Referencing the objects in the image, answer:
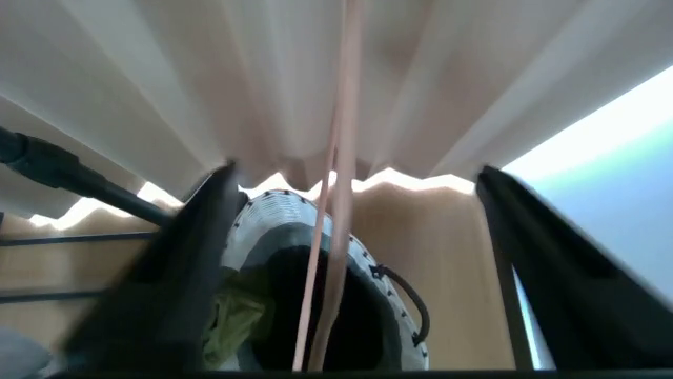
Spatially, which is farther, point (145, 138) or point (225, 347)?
point (145, 138)

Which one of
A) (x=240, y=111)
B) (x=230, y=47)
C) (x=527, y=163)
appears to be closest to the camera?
(x=230, y=47)

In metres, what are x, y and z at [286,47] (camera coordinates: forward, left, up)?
(0.526, 0.073, 0.220)

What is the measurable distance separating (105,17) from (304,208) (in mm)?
428

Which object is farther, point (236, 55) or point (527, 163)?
point (527, 163)

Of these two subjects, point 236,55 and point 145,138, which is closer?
point 236,55

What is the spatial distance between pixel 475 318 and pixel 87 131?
112.9 centimetres

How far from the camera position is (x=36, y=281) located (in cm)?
93.8

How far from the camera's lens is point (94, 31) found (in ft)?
1.42

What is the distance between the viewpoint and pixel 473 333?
41.35 inches

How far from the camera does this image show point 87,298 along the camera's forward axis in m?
0.95

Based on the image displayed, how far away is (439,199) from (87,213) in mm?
1078

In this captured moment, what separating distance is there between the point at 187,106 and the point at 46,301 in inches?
29.52

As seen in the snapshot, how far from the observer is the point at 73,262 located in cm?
95.6

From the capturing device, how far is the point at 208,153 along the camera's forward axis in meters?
0.85

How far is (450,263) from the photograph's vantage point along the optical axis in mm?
1098

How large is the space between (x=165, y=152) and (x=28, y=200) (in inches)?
16.47

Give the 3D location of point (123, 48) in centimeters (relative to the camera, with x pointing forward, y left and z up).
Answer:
(47.0, 29.1, 19.6)

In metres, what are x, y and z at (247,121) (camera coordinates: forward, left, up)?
(0.722, 0.182, 0.145)

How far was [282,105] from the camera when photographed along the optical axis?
67.9cm

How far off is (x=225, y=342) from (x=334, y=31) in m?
0.50

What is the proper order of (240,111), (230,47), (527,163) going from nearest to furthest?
(230,47), (240,111), (527,163)

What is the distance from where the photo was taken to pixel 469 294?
107.2cm
